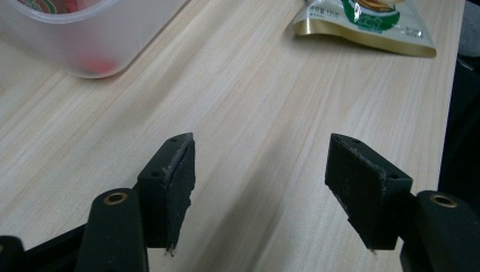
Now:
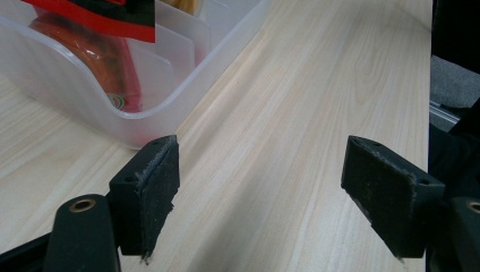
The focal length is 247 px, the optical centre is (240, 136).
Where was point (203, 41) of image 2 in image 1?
out of view
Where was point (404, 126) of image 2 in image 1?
[426, 61]
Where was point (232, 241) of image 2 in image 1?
[206, 191]
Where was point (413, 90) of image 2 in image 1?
[442, 17]
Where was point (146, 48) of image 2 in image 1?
out of view
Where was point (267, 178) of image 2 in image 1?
[254, 118]
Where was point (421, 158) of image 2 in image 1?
[442, 99]
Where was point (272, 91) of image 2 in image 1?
[266, 12]
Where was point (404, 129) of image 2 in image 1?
[425, 65]
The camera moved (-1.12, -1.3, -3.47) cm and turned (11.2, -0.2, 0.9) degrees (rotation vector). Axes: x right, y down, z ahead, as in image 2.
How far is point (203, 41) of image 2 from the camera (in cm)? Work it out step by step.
In image 1: out of view, so can't triangulate
Estimated depth ≈ 17.8 cm
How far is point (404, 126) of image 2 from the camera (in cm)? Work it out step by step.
In image 1: (426, 61)
Lens distortion: small
Without the rotation = (426, 61) rotated by (-11.2, 0.2, -0.9) degrees = (419, 108)
Parallax in y = 108 − 126 = -18 px
Pixels from centre = 108 − 136 = -28 px
Depth = (focal length × move down − pixels from centre × move ahead) ÷ parallax = (247 × (-1.3) − (-28) × (-3.47)) ÷ (-18) = (-321.1 − 97.16) ÷ (-18) = -418.26 ÷ (-18) = 23.2 cm
